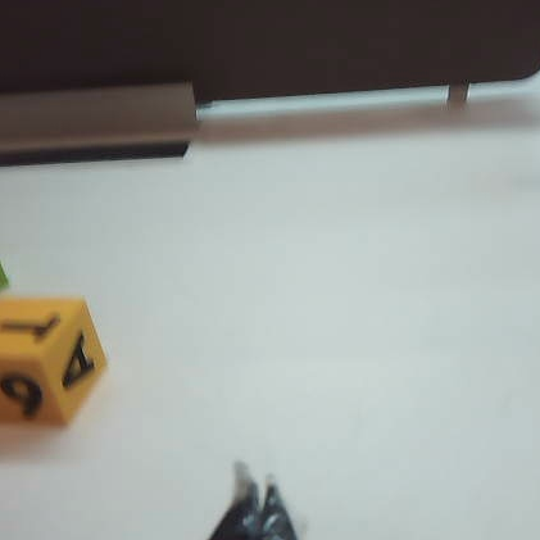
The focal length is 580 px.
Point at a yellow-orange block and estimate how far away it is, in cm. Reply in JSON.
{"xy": [28, 363], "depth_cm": 28.5}
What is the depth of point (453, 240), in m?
0.45
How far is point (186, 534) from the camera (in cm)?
25.0
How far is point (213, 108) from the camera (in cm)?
78.1
